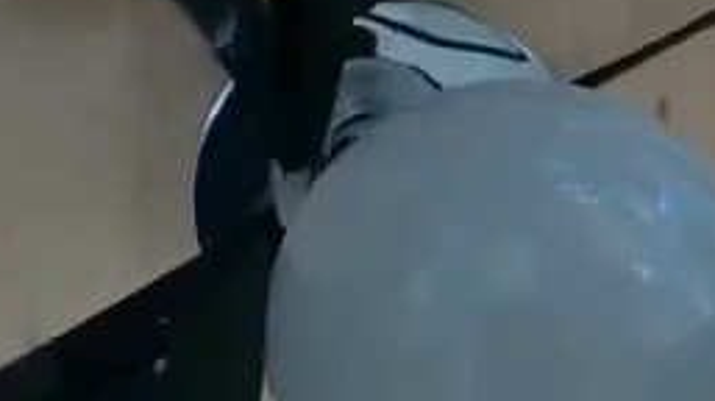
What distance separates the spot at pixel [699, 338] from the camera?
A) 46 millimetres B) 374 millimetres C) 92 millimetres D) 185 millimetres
C)
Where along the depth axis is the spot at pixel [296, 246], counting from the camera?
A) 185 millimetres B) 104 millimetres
B)
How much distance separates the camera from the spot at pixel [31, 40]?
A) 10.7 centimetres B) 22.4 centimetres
B)
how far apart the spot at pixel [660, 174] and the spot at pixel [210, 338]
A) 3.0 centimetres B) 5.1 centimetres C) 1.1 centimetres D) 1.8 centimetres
B)
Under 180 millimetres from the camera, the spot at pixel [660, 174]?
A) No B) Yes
B)
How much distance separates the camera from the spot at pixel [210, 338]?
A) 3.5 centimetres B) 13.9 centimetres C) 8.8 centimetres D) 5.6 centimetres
C)
